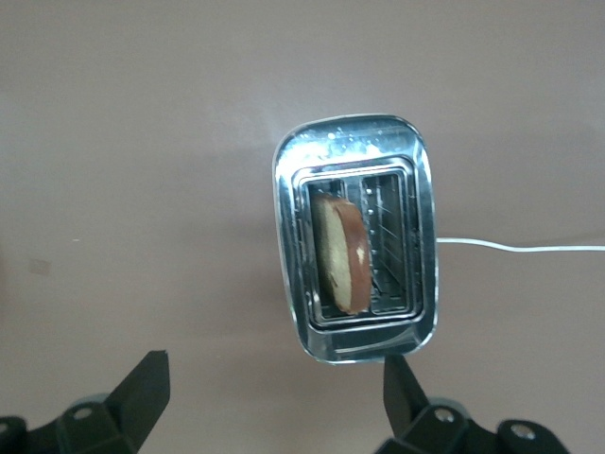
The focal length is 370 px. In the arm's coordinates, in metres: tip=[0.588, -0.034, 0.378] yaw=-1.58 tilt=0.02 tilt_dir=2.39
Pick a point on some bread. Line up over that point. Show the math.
Bread: pixel (338, 231)
Spot straight below the gripper: (294, 263)
Gap right in the picture ≈ 0.041 m
Gap up in the picture ≈ 0.036 m
Picture right, in the arm's axes = (cos(yaw), sin(yaw)) = (cos(-1.58), sin(-1.58)) = (-0.009, -1.000)
Picture up, in the arm's axes = (-sin(yaw), cos(yaw)) = (1.000, -0.009)
Move = gap right × picture right + gap up × picture up = 0.041 × (-0.009, -1.000) + 0.036 × (1.000, -0.009) = (0.036, -0.041) m
Goal = tip + move = (0.588, -0.034) + (0.036, -0.041) = (0.624, -0.075) m
Distance to move = √(0.036² + (-0.041)²) = 0.055 m
Lined up before moving (within 0.02 m)? 0.055 ≥ 0.02, so no
